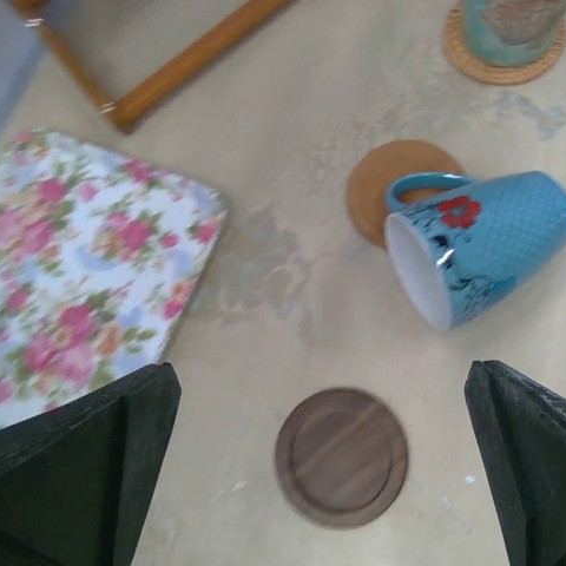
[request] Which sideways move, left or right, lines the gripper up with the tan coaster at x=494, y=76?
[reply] right
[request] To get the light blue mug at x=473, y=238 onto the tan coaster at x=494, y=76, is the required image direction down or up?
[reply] up
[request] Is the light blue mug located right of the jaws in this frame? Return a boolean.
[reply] True
